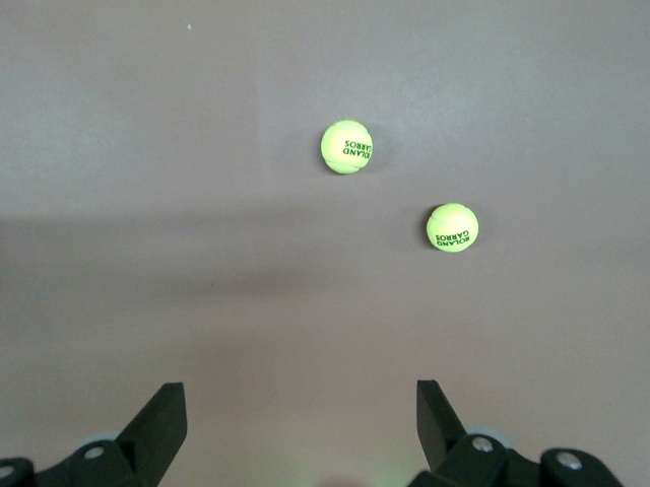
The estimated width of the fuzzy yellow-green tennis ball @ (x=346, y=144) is 0.063 meters.
